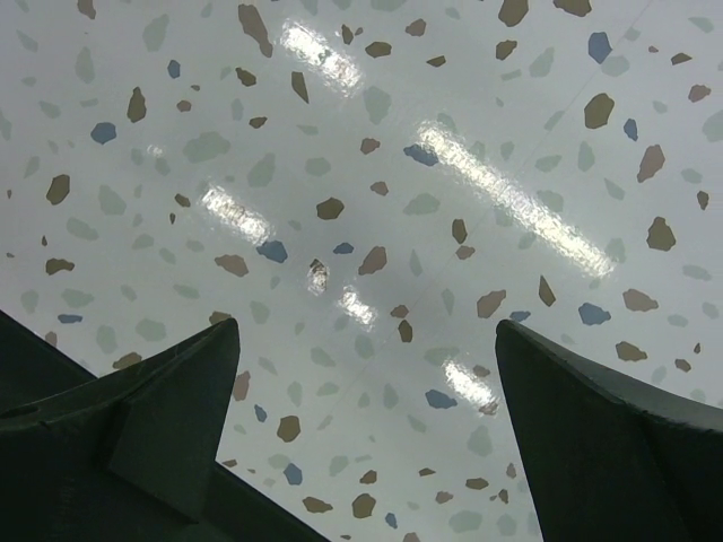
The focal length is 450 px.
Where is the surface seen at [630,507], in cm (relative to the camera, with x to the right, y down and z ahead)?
(4.4, 3.8, 7.3)

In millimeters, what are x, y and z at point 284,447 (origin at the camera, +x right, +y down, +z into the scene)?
(-55, 109, 284)

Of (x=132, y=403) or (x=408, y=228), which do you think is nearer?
(x=132, y=403)

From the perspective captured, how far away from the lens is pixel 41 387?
0.285 metres

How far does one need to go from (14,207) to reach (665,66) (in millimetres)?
383

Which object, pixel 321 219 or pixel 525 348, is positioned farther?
pixel 321 219

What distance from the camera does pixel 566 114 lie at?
0.785 feet

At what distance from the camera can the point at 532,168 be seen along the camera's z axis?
0.245 meters

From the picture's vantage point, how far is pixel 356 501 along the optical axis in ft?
0.941

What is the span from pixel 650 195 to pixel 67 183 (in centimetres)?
33.9

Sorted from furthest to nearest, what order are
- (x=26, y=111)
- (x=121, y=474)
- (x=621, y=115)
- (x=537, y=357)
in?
1. (x=26, y=111)
2. (x=621, y=115)
3. (x=537, y=357)
4. (x=121, y=474)

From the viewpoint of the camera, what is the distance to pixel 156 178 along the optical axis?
0.261 metres

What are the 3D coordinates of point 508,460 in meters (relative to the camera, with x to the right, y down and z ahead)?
(0.086, 0.113, 0.275)

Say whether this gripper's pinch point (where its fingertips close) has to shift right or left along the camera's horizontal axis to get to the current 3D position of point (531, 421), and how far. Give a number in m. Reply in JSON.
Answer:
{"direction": "right", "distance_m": 0.044}

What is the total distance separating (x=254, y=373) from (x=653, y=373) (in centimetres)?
24.0

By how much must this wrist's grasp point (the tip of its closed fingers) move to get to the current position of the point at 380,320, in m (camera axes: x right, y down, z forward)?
(0.007, 0.007, 0.116)

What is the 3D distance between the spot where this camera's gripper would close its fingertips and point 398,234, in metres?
0.117

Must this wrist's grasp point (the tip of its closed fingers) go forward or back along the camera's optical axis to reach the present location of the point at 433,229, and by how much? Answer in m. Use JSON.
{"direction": "forward", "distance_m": 0.105}

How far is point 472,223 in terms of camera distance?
0.252 metres

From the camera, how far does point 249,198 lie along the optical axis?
0.259 metres

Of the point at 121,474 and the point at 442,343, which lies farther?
the point at 442,343

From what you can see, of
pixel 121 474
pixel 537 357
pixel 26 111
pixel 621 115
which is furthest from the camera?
pixel 26 111

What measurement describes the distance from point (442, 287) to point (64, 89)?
24.8 centimetres

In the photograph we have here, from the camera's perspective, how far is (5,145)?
264mm

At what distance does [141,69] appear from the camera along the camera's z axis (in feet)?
0.824

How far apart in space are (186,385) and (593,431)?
9.0 centimetres

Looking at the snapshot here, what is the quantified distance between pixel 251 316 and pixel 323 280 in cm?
5.0
